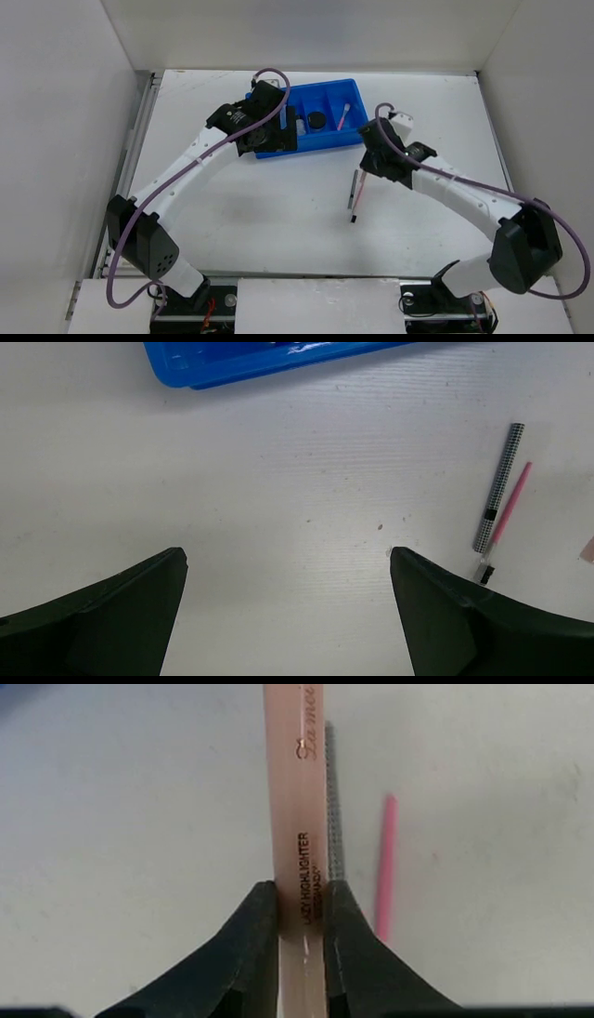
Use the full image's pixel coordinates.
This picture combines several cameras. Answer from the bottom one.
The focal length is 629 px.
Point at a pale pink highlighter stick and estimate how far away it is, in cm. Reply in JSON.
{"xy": [298, 714], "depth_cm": 13.2}
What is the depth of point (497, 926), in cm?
25.6
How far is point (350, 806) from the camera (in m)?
0.262
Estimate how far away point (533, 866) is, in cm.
24.9
